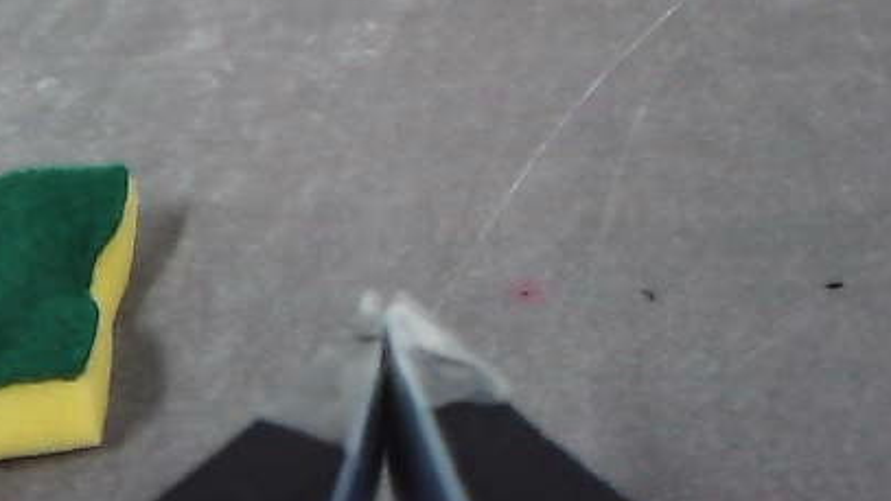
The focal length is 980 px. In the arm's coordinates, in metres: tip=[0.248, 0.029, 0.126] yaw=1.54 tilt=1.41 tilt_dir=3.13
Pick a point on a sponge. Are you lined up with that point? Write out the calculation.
Sponge: pixel (3, 318)
Where the gripper would land if lowered straight down: below the picture
Gap right in the picture ≈ -0.117 m
Gap up in the picture ≈ 0.111 m
Picture right, in the arm's axes = (cos(yaw), sin(yaw)) = (cos(1.54), sin(1.54)) = (0.031, 1.000)
Picture up, in the arm's axes = (-sin(yaw), cos(yaw)) = (-1.000, 0.031)
Move = gap right × picture right + gap up × picture up = -0.117 × (0.031, 1.000) + 0.111 × (-1.000, 0.031) = (-0.115, -0.114) m
Target = tip + move = (0.248, 0.029) + (-0.115, -0.114) = (0.133, -0.085) m
Length of the move = √((-0.115)² + (-0.114)²) = 0.162 m
Lined up (within 0.02 m)? 0.162 ≥ 0.02, so no
